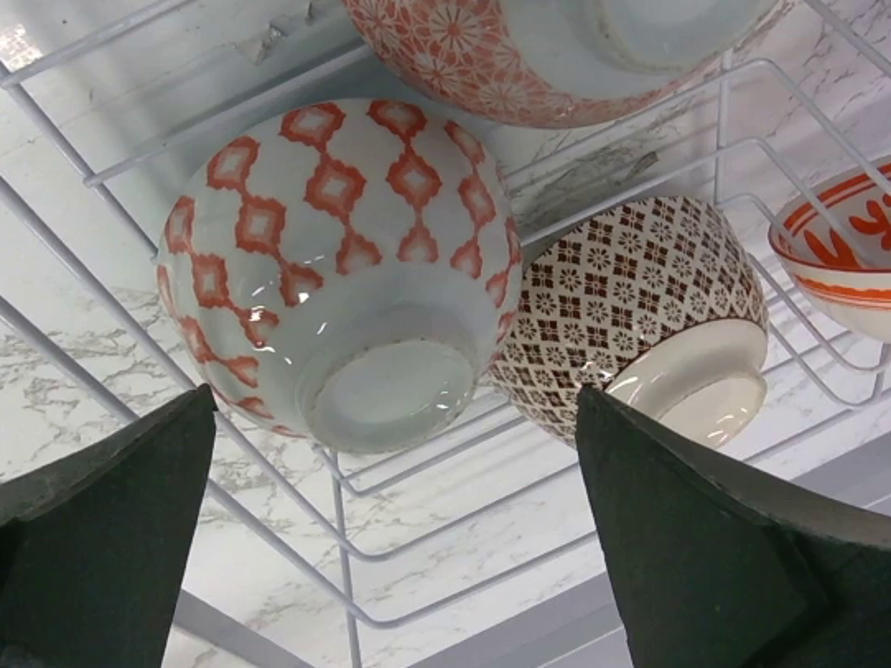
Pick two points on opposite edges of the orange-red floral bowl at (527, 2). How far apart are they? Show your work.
Physical size ≈ 8.4 cm
Opposite edges: (358, 24), (755, 24)
Apparent size = 755 − 358 = 397 px
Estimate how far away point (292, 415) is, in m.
0.179
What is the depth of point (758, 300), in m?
0.230
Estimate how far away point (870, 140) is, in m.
0.292
